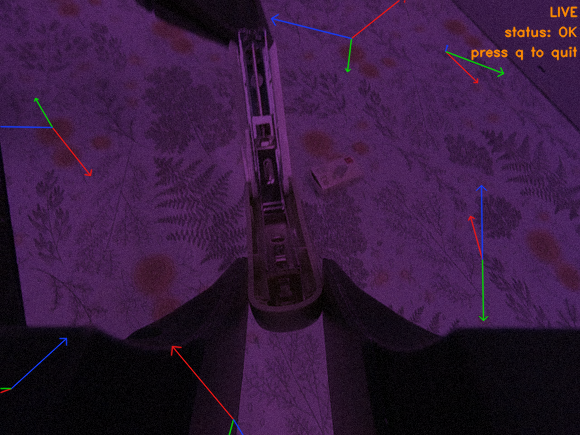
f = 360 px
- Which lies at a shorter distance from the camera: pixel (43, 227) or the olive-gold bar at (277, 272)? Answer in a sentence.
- From the camera's viewpoint, the closer of pixel (43, 227) and the olive-gold bar at (277, 272) is the olive-gold bar at (277, 272).
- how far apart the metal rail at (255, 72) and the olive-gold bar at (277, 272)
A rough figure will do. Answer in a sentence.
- The distance from the metal rail at (255, 72) to the olive-gold bar at (277, 272) is 12 centimeters.
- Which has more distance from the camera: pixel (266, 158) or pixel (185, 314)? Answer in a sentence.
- Between pixel (185, 314) and pixel (266, 158), the object deeper in the scene is pixel (266, 158).
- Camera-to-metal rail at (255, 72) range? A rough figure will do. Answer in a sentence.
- From where the picture was taken, the metal rail at (255, 72) is about 20 centimeters away.
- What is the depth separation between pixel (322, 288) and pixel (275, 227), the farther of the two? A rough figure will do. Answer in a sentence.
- Along the optical axis, pixel (275, 227) is offset behind pixel (322, 288) by 4 centimeters.
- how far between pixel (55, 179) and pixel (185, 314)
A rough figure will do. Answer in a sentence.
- The actual distance between pixel (55, 179) and pixel (185, 314) is close to 37 centimeters.
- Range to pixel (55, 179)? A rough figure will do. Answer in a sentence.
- The camera sees pixel (55, 179) at a depth of 38 centimeters.
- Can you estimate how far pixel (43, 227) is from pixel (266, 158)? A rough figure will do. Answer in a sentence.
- Measured point to point, pixel (266, 158) and pixel (43, 227) are 29 centimeters apart.
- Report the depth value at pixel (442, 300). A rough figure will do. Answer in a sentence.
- The camera is separated from pixel (442, 300) by 36 centimeters.
